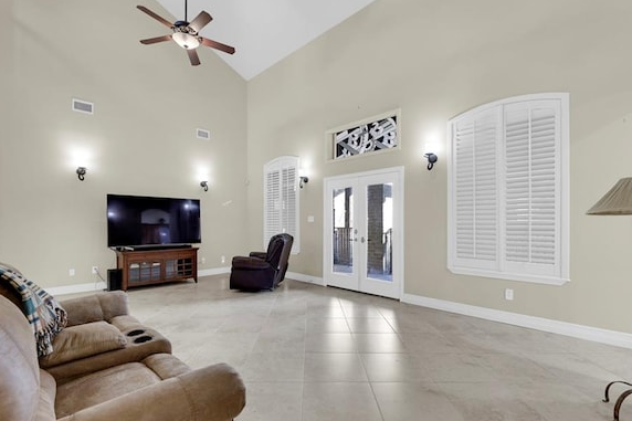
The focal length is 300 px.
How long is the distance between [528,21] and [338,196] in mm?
3625

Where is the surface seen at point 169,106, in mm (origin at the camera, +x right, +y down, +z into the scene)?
(-3189, -2256, 6573)

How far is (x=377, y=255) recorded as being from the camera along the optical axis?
520cm

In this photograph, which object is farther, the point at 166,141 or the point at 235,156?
the point at 235,156

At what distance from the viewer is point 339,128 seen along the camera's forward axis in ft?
19.1

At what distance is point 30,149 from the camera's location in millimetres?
4978

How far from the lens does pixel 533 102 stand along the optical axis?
3634mm

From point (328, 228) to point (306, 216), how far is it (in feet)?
2.28

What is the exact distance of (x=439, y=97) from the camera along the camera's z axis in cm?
447

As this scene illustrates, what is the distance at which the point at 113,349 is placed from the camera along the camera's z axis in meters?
1.71

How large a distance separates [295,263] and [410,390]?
177 inches

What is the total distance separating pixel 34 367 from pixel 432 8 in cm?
566

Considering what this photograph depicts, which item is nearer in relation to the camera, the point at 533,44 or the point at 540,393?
the point at 540,393

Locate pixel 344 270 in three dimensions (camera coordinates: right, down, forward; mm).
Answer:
(529, 1128, 5677)

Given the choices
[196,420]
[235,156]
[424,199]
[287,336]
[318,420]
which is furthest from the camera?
[235,156]

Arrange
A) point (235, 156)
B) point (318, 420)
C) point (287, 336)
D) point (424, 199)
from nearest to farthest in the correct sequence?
point (318, 420) → point (287, 336) → point (424, 199) → point (235, 156)

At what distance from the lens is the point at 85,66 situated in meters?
5.54

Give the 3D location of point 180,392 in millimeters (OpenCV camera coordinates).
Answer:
(-502, 676, 1104)

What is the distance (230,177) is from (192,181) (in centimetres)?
95

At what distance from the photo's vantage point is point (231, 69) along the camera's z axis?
7622 millimetres

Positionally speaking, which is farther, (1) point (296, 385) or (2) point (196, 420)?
(1) point (296, 385)

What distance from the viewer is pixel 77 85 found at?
5463 millimetres

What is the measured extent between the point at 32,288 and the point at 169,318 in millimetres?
2646
